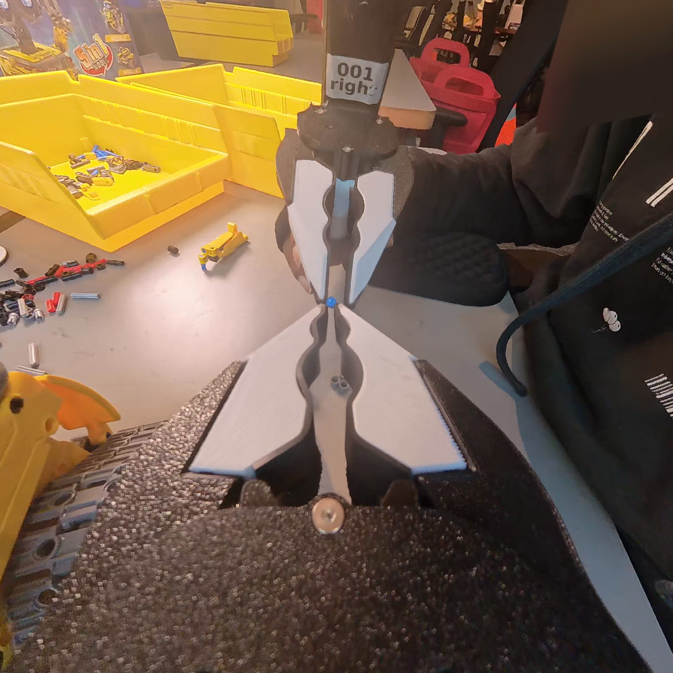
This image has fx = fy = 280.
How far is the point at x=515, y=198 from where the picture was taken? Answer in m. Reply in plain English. I'd estimate 0.320 m.
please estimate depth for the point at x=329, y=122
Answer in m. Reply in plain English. The camera is 0.198 m from the point at x=329, y=122.
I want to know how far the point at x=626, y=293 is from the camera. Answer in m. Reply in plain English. Its depth is about 0.186 m.
